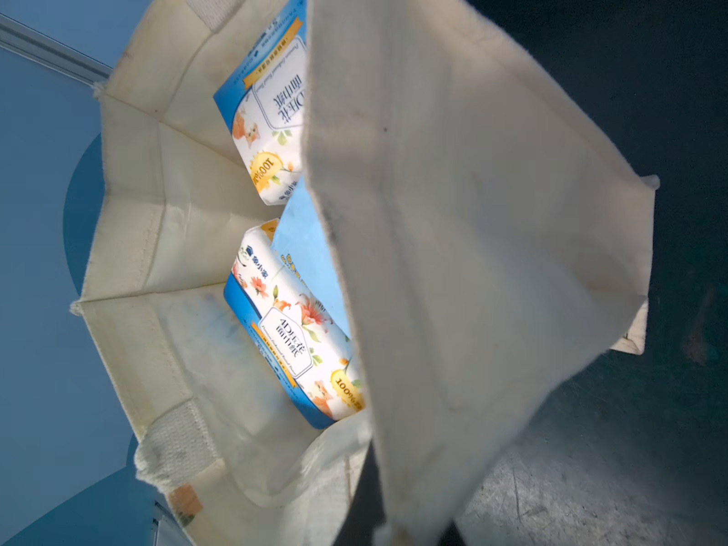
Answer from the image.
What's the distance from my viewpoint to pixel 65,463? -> That's 57.7cm.
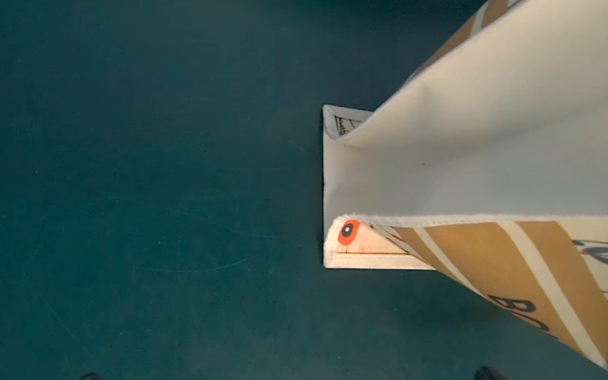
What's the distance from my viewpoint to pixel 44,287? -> That's 23.8cm.
